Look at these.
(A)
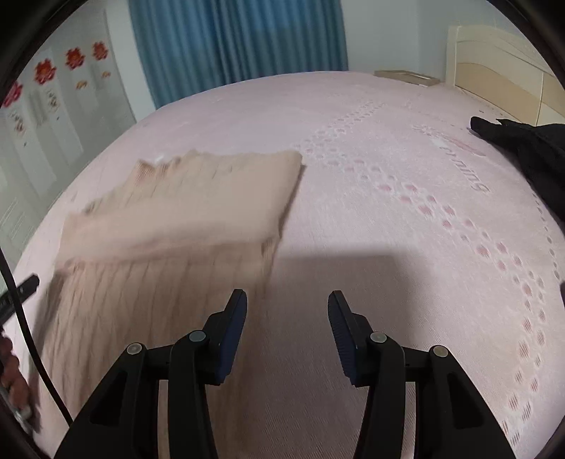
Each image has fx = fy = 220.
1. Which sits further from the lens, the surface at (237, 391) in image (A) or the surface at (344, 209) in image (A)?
the surface at (344, 209) in image (A)
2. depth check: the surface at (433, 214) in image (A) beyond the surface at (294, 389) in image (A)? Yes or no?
yes
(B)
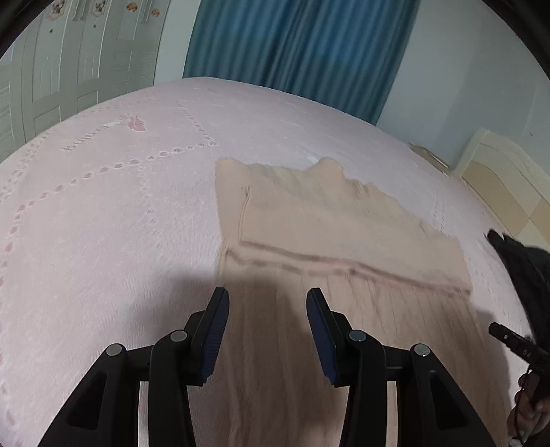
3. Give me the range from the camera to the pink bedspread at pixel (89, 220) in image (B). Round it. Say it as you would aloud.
seventeen centimetres
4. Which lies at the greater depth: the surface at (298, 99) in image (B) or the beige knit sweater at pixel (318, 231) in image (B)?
the surface at (298, 99) in image (B)
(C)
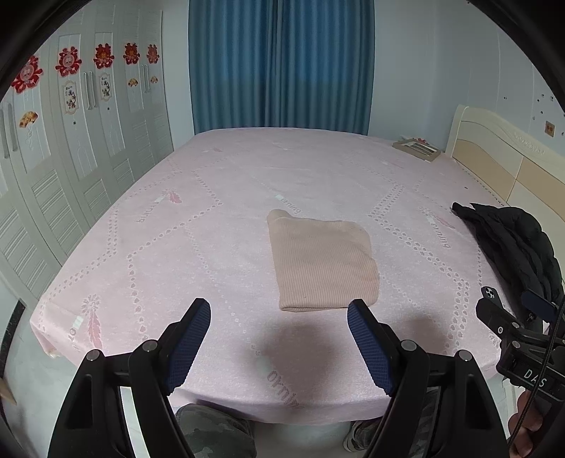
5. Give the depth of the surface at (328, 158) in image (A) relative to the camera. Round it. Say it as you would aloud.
twenty-seven centimetres
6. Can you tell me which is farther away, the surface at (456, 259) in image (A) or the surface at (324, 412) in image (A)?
the surface at (456, 259) in image (A)
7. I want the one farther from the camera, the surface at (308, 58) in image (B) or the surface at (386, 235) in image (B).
the surface at (308, 58) in image (B)
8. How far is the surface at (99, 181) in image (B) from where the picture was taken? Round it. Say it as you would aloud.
twenty-two centimetres
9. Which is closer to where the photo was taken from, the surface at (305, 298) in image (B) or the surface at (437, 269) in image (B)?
the surface at (305, 298) in image (B)
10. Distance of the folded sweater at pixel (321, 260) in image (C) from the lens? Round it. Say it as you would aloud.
forty-two centimetres
